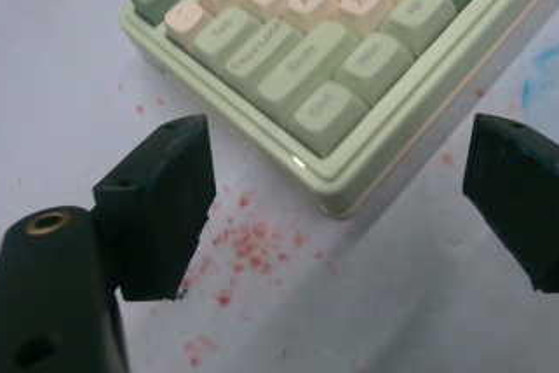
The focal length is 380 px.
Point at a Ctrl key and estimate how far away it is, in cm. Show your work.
Location: (326, 115)
Edge pixels: (305, 141), (348, 91)
Span in pixels = √((348 - 305)² + (141 - 91)²) = 66 px
Actual span ≈ 2.1 cm
Depth = focal length · actual span / span in pixels = 380 · 2.1 / 66 = 12.1 cm
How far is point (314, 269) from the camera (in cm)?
12.8
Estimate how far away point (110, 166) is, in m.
0.175
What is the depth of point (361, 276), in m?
0.123
